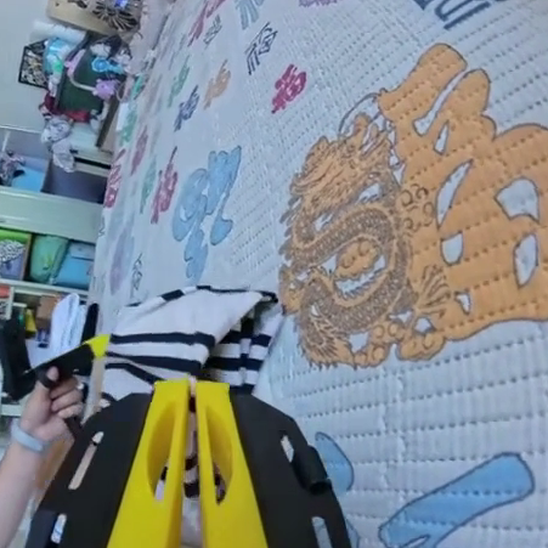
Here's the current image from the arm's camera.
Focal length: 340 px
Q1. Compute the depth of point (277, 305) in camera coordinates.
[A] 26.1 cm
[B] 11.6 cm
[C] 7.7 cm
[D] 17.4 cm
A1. A

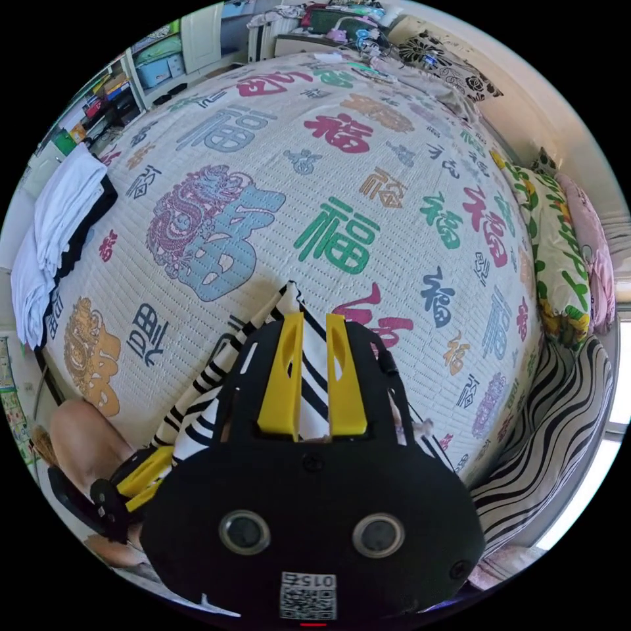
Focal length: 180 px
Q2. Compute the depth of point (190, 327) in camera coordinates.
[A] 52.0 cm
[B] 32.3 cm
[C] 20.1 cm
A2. C

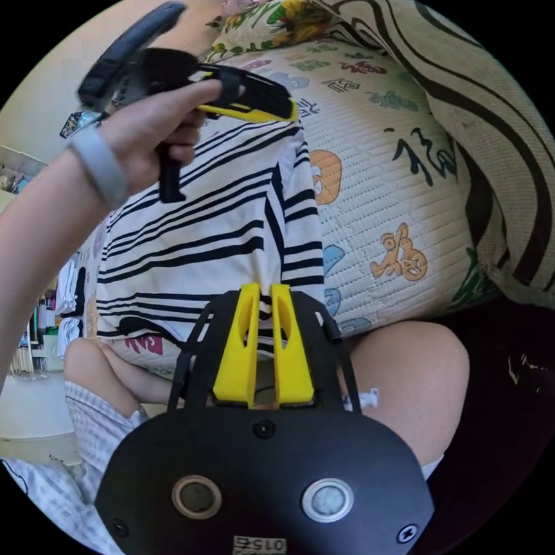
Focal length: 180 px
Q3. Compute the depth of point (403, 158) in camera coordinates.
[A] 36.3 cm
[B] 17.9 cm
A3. B

